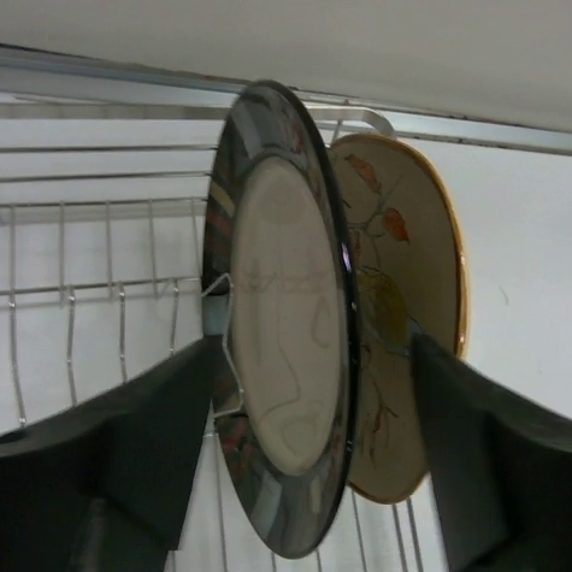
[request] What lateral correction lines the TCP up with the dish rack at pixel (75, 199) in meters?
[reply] 0.187 meters to the left.
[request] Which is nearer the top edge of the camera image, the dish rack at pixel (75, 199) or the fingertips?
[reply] The dish rack at pixel (75, 199).
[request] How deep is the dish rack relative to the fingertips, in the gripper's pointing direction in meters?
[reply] 0.201 meters.
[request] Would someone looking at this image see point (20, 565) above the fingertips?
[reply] No.
